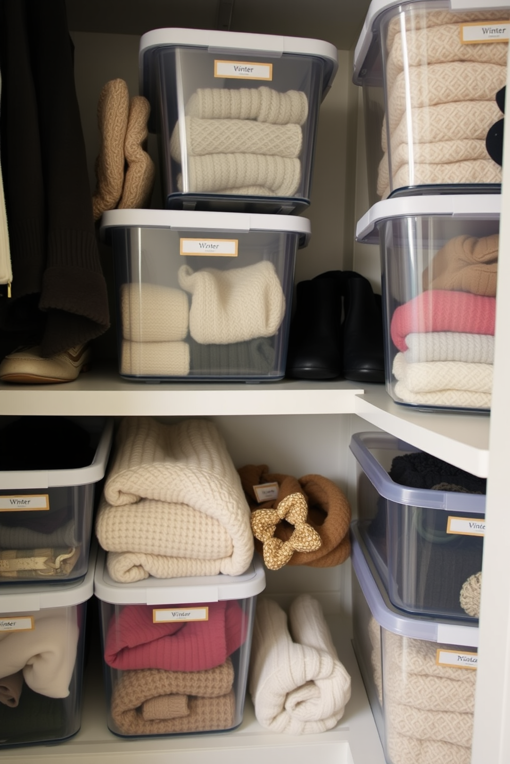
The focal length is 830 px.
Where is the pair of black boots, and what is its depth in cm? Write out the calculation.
Location: (334, 333)
Edge pixels: (335, 377), (337, 270)
Size in the image = √((337 - 335)² + (377 - 270)²) = 107 px
Actual size ≈ 16.5 cm
Depth = focal length · actual size / size in the image = 830 · 16.5 / 107 = 128.0 cm
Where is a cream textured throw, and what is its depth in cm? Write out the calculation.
Location: (174, 504)
Edge pixels: (150, 419), (192, 574)
Size in the image = √((192 - 150)² + (574 - 419)²) = 161 px
Actual size ≈ 21.9 cm
Depth = focal length · actual size / size in the image = 830 · 21.9 / 161 = 112.9 cm
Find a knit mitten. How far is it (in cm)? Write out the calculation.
Location: (110, 145)
Edge pixels: (98, 218), (116, 79)
Size in the image = √((116 - 98)² + (218 - 79)²) = 140 px
Actual size ≈ 19.2 cm
Depth = focal length · actual size / size in the image = 830 · 19.2 / 140 = 113.8 cm
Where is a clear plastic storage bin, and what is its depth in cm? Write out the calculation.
Location: (437, 297)
Edge pixels: (433, 197), (443, 408)
Size in the image = √((443 - 433)² + (408 - 197)²) = 211 px
Actual size ≈ 25.2 cm
Depth = focal length · actual size / size in the image = 830 · 25.2 / 211 = 99.1 cm
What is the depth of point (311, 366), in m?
1.236
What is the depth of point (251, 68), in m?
1.105
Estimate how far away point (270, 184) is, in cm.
114.2
